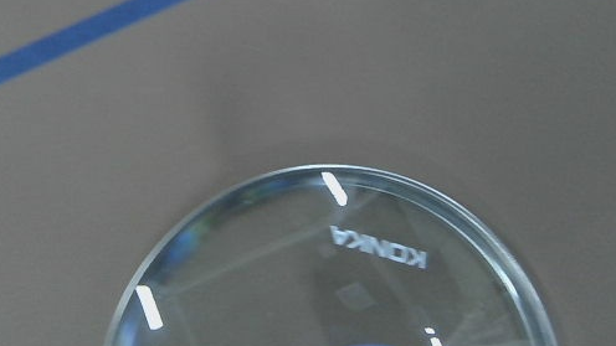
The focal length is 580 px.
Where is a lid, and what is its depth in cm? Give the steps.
Location: (323, 283)
Edges: (131, 283), (529, 283)
Apparent span = 529 - 131 = 398 px
Real span: about 16.2 cm
Distance from the camera = focal length * real span / apparent span = 580 * 16.2 / 398 = 23.6 cm
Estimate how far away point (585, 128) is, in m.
0.250
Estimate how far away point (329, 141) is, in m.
0.239
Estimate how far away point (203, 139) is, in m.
0.235
